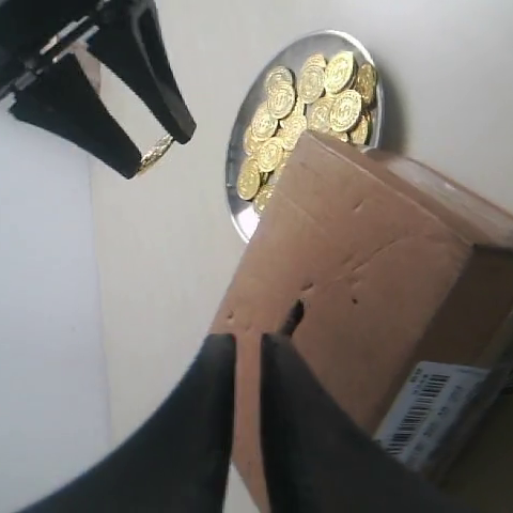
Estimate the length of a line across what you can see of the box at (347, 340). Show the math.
Real span ≈ 15.0 cm
Endpoints: (232, 280), (467, 404)
Apparent span = √((467 - 232)² + (404 - 280)²) = 266 px
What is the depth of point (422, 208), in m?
0.233
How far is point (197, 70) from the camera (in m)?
0.641
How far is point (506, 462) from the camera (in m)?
0.289
